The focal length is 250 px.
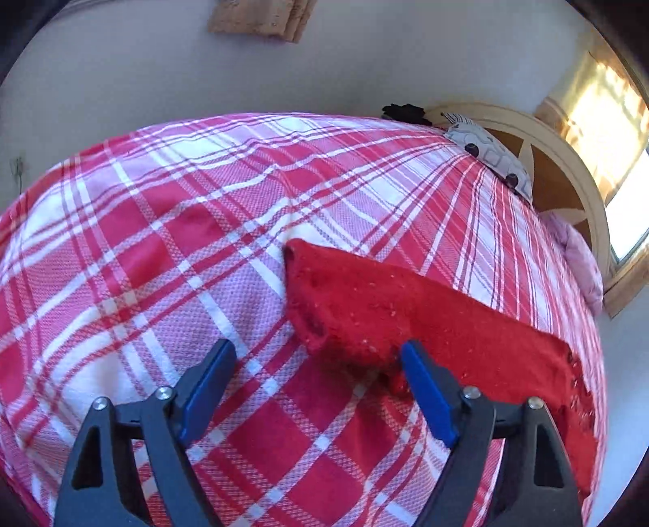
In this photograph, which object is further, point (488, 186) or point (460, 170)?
point (488, 186)

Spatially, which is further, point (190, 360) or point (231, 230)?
point (231, 230)

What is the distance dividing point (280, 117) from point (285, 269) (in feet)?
0.896

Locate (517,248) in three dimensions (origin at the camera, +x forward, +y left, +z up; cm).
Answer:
(38.9, -41.7, 5.9)

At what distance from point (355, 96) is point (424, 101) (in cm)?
49.6

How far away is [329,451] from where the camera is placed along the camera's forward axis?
9.8 cm

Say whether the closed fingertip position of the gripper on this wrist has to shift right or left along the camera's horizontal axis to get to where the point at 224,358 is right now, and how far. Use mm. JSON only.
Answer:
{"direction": "left", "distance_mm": 39}

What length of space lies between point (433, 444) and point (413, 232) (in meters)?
0.191

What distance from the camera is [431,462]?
0.106 metres

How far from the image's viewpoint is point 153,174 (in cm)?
15.2

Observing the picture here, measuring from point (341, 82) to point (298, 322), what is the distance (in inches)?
65.73

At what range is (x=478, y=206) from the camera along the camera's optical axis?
0.413 meters

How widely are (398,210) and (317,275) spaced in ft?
0.506

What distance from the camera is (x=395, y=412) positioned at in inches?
4.71

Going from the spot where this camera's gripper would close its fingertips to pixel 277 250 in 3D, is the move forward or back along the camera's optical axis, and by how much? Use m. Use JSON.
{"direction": "forward", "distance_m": 0.022}

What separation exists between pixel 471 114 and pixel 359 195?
1.643 metres

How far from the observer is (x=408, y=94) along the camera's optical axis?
132.5cm

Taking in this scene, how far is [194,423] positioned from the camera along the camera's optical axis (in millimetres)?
62

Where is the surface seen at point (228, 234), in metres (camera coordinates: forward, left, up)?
(0.147, 0.055, 0.026)

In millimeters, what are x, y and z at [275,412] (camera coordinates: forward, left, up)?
(102, 19, -63)

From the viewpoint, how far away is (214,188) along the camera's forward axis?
166 mm

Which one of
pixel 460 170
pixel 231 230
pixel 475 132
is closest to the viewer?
pixel 231 230

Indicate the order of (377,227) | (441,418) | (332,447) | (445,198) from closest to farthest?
(441,418), (332,447), (377,227), (445,198)

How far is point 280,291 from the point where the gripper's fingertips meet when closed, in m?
0.035

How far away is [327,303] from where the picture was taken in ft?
0.426

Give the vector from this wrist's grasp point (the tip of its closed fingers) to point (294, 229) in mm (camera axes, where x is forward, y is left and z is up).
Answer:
(39, 16, 68)
